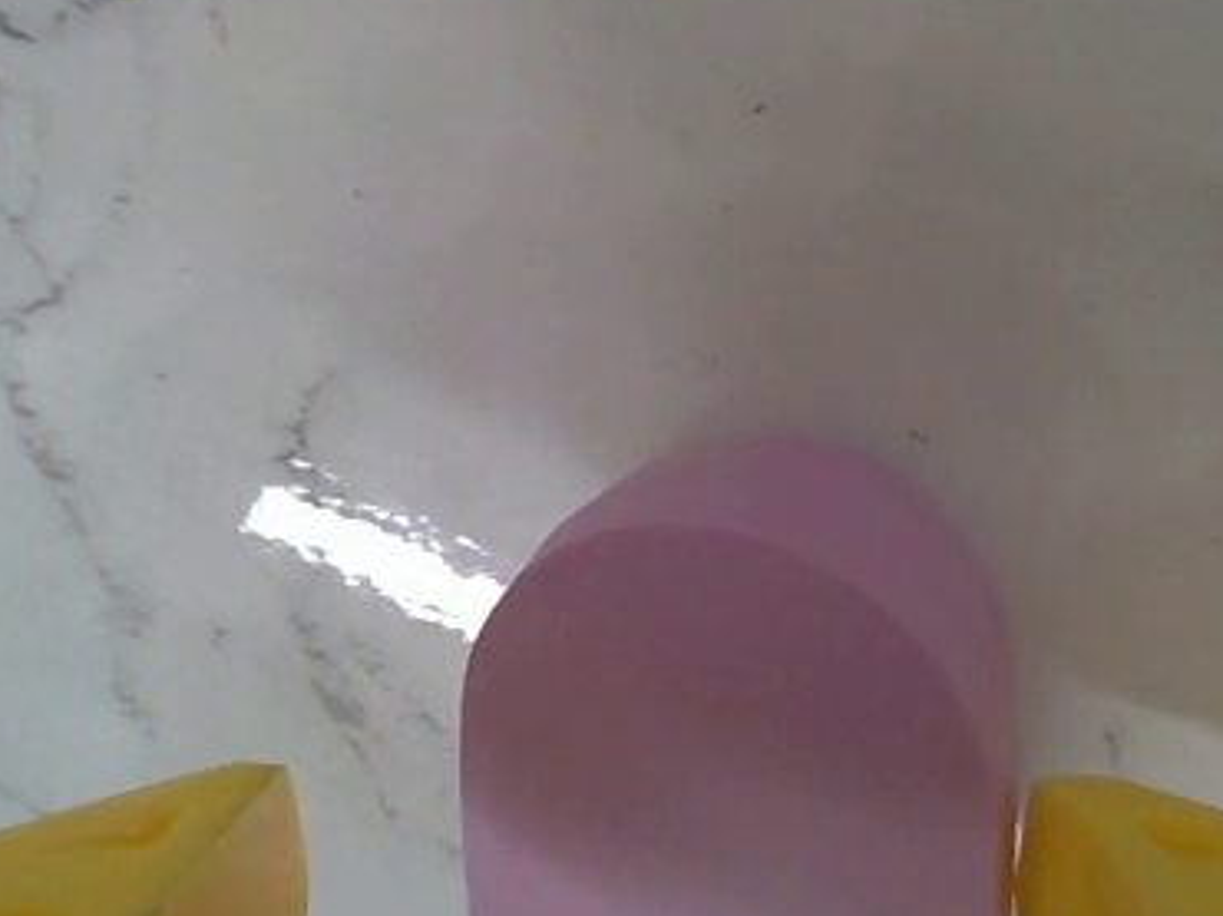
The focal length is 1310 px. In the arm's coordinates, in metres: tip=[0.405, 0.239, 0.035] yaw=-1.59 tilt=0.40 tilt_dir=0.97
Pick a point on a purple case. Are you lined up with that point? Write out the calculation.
Purple case: at (735, 818)
Spot straight below the gripper: (660, 826)
Error right in the image ~ 0.006 m
Error up in the image ~ 0.002 m
Image right, in the arm's axes = (cos(yaw), sin(yaw)) = (cos(-1.59), sin(-1.59)) = (-0.019, -1.000)
Image up, in the arm's axes = (-sin(yaw), cos(yaw)) = (1.000, -0.019)
Move = error right * image right + error up * image up = 0.006 * (-0.019, -1.000) + 0.002 * (1.000, -0.019) = (0.002, -0.006) m
New position = tip + move = (0.405, 0.239) + (0.002, -0.006) = (0.407, 0.233) m
Length of the move = sqrt(0.002**2 + (-0.006)**2) = 0.006 m
Lined up (within 0.02 m)? 0.006 < 0.02, so yes
